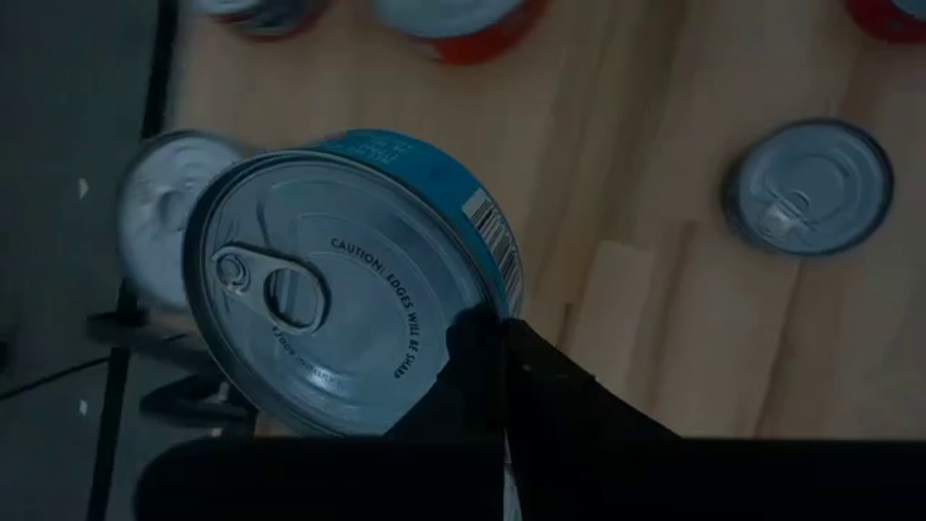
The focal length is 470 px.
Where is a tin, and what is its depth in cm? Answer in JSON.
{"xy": [808, 187], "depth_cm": 28.5}
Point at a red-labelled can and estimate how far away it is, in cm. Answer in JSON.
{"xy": [265, 23], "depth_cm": 21.4}
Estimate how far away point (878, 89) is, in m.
0.301
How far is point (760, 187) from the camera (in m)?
0.292
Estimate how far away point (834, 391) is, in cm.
31.3
